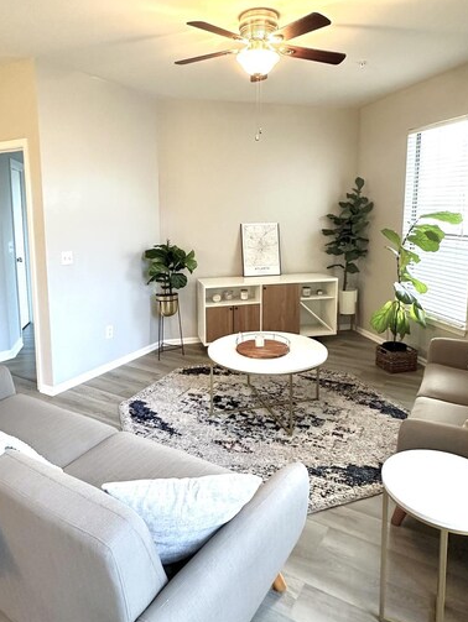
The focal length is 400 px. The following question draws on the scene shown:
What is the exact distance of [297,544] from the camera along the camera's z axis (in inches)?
82.1

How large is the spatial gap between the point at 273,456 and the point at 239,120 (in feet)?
12.4

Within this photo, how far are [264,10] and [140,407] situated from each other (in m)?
2.99

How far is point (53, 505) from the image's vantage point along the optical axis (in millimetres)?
1106

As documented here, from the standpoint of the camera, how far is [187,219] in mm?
4695

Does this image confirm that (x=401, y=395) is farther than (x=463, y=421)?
Yes

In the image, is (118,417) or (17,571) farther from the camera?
(118,417)

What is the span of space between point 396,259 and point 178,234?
8.27 feet

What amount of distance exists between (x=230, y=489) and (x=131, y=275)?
10.7 ft

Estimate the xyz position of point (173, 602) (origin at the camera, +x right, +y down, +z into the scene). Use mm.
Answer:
(-152, 714, 1096)

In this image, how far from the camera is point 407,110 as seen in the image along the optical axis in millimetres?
4039

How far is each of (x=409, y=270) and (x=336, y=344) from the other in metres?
1.22

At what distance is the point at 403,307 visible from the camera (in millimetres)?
3928

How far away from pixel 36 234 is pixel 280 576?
3.02 m

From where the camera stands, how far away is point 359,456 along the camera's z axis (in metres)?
2.73

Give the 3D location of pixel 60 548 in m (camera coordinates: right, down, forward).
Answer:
(-0.44, 0.59, 1.09)

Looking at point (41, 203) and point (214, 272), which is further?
point (214, 272)

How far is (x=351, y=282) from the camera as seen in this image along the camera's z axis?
534 cm

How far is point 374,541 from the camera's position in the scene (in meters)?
2.10

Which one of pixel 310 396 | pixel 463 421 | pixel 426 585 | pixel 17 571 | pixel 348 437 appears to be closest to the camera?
pixel 17 571

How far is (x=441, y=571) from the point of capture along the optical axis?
1434 mm

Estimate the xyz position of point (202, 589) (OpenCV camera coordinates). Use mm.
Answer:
(-85, 717, 1152)

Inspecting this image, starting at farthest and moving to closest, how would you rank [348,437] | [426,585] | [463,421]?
[348,437], [463,421], [426,585]
